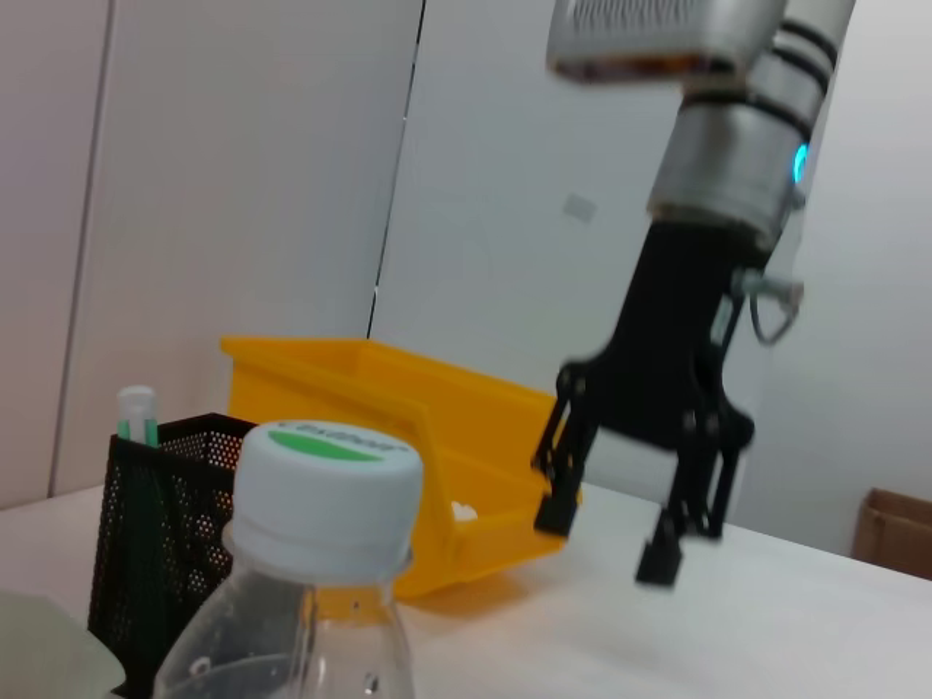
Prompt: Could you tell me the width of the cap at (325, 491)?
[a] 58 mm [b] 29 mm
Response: b

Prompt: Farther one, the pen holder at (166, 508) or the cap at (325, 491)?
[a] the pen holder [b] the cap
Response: a

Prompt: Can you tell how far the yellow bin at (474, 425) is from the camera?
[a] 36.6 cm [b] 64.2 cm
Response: b

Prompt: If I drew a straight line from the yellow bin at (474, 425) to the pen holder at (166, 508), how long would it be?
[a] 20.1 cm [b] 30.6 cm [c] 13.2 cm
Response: b

